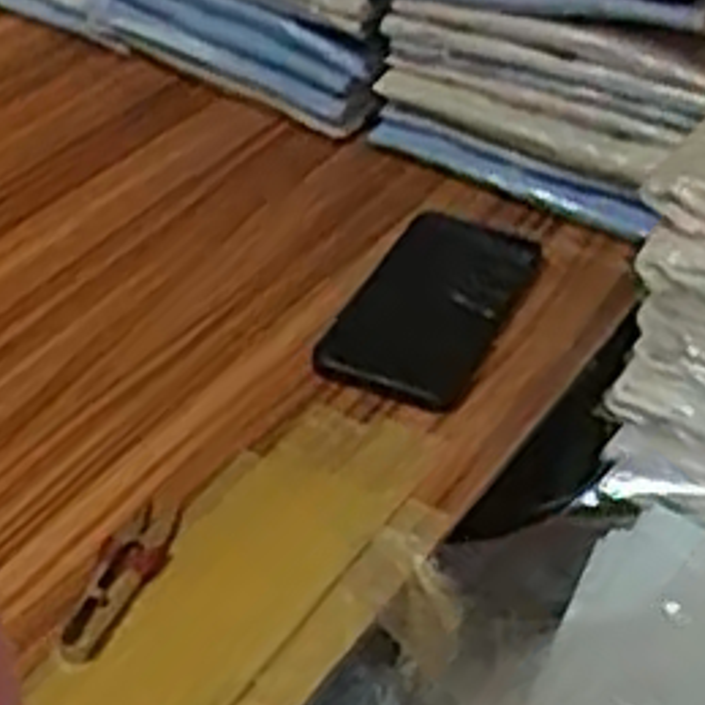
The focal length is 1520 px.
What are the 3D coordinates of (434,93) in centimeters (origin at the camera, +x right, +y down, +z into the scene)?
(5.1, -16.2, 97.5)

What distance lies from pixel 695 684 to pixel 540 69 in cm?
44.4

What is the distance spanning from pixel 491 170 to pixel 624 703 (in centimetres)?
46.9

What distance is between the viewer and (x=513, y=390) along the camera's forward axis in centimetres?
97.6

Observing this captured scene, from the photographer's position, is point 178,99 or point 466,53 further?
point 178,99

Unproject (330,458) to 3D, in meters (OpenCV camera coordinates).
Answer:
(-0.011, 0.054, 0.765)

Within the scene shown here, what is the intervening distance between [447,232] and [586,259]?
9.1cm

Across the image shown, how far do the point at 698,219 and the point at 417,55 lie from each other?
0.36m

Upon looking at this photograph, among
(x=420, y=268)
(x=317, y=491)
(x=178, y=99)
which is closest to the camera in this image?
(x=317, y=491)

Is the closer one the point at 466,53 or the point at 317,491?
the point at 317,491

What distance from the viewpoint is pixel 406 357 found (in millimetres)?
882

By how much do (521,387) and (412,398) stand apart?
198 millimetres

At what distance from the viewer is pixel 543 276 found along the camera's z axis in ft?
3.08

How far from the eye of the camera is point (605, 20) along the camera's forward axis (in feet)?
2.93

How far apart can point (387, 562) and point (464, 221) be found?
32.7 cm

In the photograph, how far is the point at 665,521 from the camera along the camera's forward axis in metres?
0.71

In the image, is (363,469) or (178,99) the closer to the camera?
(363,469)

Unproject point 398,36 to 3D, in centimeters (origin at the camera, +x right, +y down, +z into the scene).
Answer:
(2.9, -19.7, 96.8)

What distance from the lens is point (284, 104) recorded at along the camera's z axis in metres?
1.03

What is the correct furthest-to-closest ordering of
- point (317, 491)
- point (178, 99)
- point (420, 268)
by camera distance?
point (178, 99), point (420, 268), point (317, 491)

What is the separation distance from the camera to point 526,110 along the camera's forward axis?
954 mm

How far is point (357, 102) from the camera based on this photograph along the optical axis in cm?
100.7

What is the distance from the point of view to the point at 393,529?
70.8 centimetres
